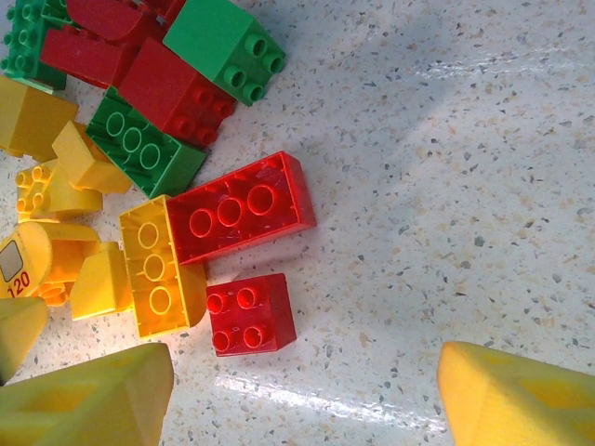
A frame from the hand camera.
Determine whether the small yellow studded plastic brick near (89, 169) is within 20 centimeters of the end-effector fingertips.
yes

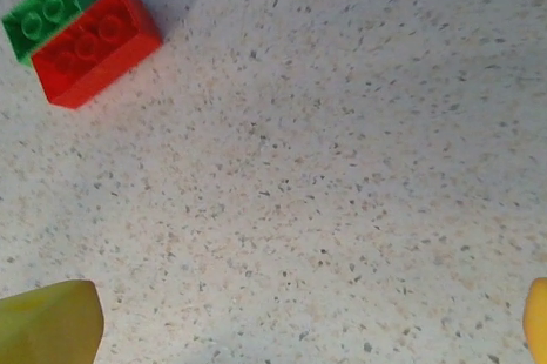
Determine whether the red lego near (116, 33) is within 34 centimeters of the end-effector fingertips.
yes

